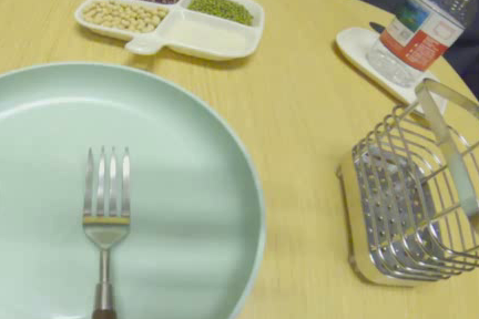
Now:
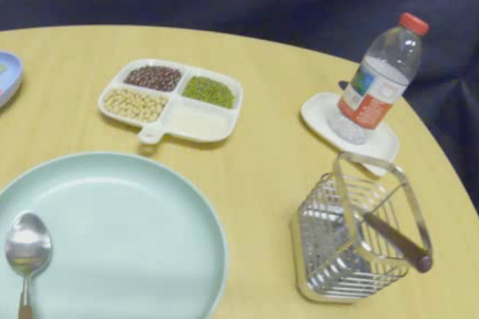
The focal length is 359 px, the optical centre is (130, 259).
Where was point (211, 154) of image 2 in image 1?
[227, 74]
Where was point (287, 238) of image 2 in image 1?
[336, 190]
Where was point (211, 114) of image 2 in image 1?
[225, 30]
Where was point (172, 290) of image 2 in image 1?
[174, 261]
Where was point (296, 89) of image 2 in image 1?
[326, 21]
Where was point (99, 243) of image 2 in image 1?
[63, 187]
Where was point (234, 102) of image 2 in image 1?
[253, 21]
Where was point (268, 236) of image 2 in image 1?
[311, 184]
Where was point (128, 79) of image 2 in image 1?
out of view
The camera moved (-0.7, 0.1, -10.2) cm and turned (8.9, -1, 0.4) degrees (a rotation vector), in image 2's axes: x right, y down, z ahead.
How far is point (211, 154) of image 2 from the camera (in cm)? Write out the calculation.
Same point in image 1: (227, 74)
Lens distortion: too large to triangulate
Estimated depth ≈ 36.2 cm
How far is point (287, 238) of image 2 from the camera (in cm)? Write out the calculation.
Same point in image 1: (336, 190)
Lens distortion: too large to triangulate
Estimated depth ≈ 30.9 cm
